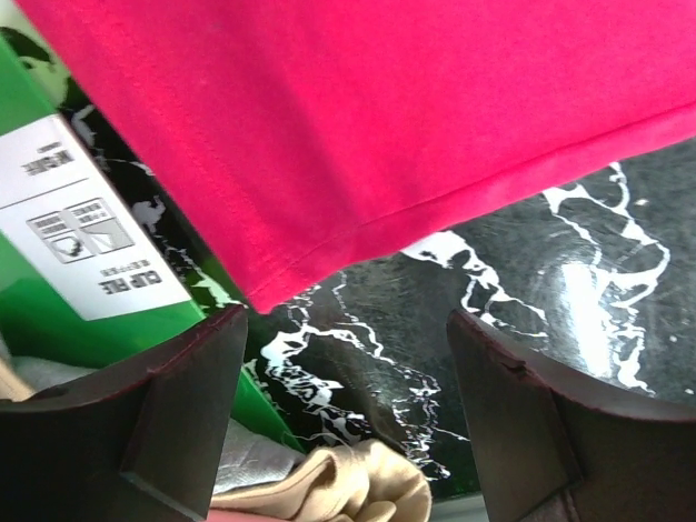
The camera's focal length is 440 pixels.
Seen from the camera, point (554, 335) lies at a depth of 0.179 m.
The depth of point (337, 344) exceeds that of point (121, 469) by 0.118 m.
The nearer to the camera, of point (574, 69) and point (51, 239), is point (574, 69).
Looking through the camera, point (52, 268) is about 0.158 m away.
The picture puts point (258, 246) at a depth of 0.157 m.
The straight-line distance between point (121, 469) and point (258, 246) is 0.095 m.
